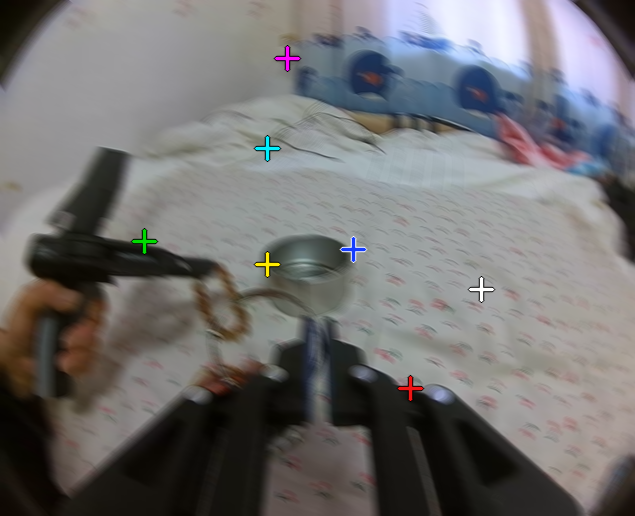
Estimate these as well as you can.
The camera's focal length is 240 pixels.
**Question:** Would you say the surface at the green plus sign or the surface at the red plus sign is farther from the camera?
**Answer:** The surface at the green plus sign is further.

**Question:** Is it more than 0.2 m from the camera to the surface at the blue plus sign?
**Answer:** yep

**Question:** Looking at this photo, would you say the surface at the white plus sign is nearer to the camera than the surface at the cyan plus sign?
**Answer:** yep

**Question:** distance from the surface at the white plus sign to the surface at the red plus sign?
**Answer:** Approximately 0.155 m.

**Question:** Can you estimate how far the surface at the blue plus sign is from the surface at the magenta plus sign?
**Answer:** Straight line: 1.062 m.

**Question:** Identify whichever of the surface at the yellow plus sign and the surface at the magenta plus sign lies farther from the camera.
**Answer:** the surface at the magenta plus sign

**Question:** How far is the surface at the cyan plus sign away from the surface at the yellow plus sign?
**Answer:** Just about 0.675 m.

